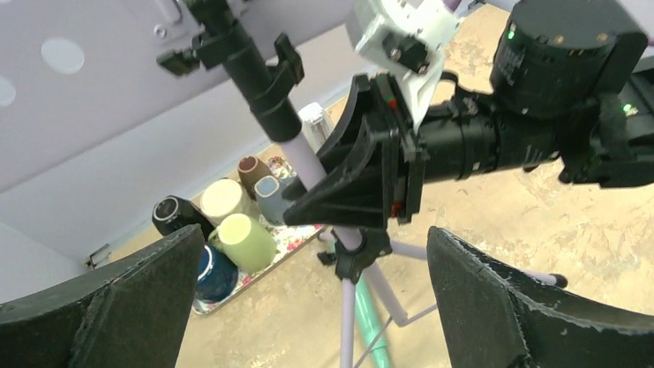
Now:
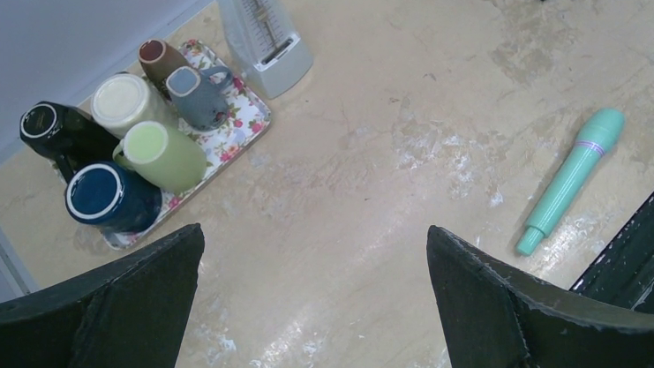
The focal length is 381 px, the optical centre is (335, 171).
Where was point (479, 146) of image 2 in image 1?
[505, 252]
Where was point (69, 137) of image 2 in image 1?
[182, 222]
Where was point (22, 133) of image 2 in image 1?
[153, 217]
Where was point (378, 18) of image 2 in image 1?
hidden
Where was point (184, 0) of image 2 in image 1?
hidden
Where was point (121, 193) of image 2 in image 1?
[210, 267]
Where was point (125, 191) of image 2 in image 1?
[214, 266]
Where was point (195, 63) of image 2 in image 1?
[277, 174]
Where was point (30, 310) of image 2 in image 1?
on the gripper
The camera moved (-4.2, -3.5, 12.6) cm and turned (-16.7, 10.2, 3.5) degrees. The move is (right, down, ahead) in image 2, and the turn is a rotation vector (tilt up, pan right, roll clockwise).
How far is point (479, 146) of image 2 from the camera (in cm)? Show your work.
In image 1: (505, 252)
Lens distortion: small
With the camera's turn undone = (505, 252) rotated by (16.7, -10.2, -3.5) degrees = (428, 130)
Disparity in x = 428 - 479 = -51 px
Pixels from centre = 428 - 335 = 93 px
Depth = (focal length * move right - pixels from centre * move ahead) / disparity = (381 * (-4.2) - 93 * 12.6) / (-51) = (-1600.2 - 1171.8) / (-51) = -2772 / (-51) = 54.4 cm
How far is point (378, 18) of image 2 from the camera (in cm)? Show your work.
In image 1: hidden, so can't triangulate
Depth by eye ~ 62.2 cm
